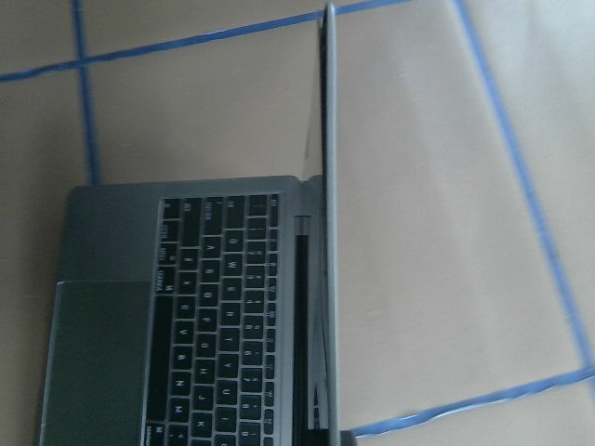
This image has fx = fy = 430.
Prompt: The point at [249, 314] is how far from the point at [590, 400]?
A: 16.8 centimeters
B: 29.7 centimeters
Response: B

Prompt: Compared with the point at [137, 361], is the point at [561, 65] closer to the camera?
A: No
B: Yes
Response: A

Prompt: Find the distance between the point at [249, 314] and the camera.
A: 8.7 centimeters
B: 16.8 centimeters
C: 32.8 centimeters
D: 4.4 centimeters
Response: C

Prompt: If I'm looking through this camera, how far away is the point at [379, 316]?
A: 38.1 centimeters
B: 20.8 centimeters
Response: A

